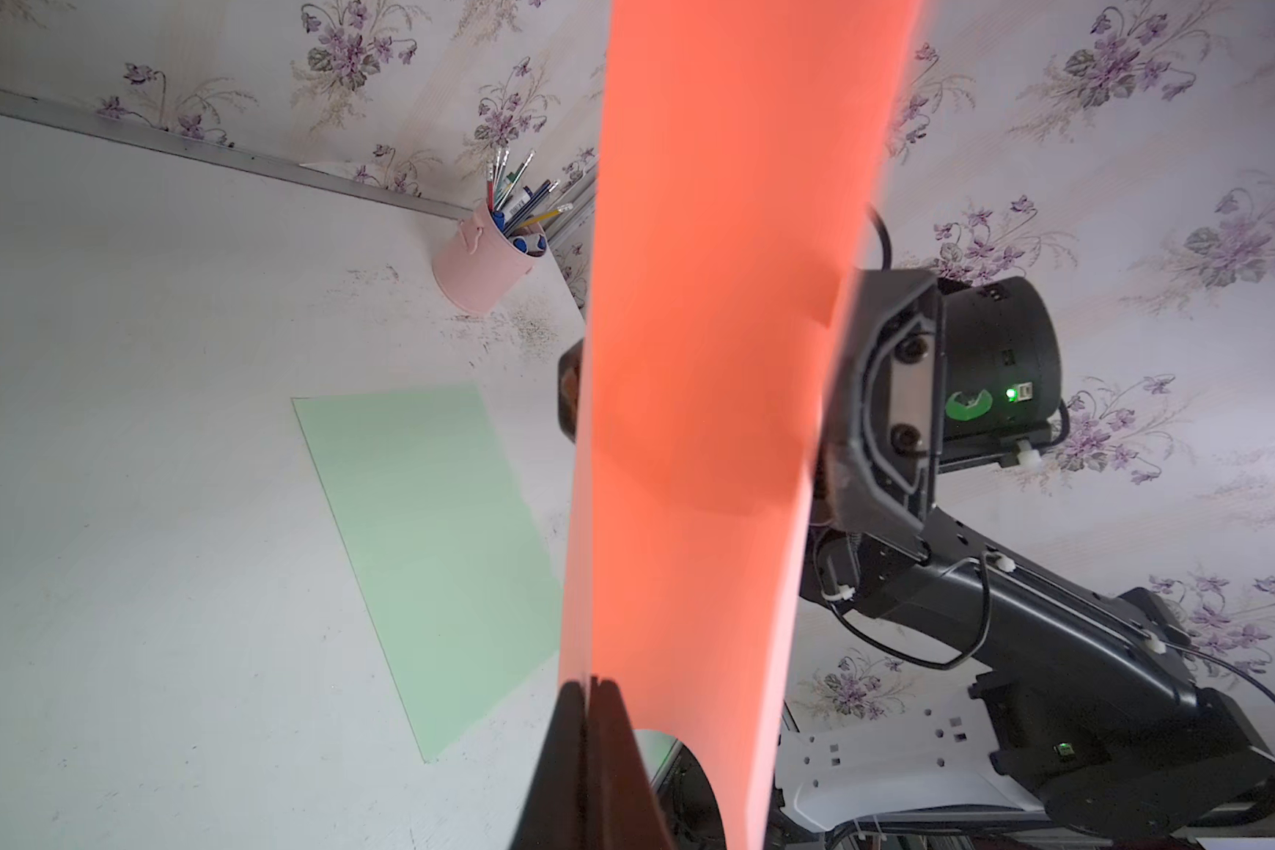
depth of the pink cup at 480,263
(A) 58.3 centimeters
(B) 30.9 centimeters
Answer:
(A)
Give an estimate of the overall length of the paper at 461,590.
(A) 29.5 centimeters
(B) 13.6 centimeters
Answer:
(A)
what is distance of the paper at 461,590 to the camera
(A) 70.4 centimeters
(B) 30.6 centimeters
(C) 46.4 centimeters
Answer:
(C)
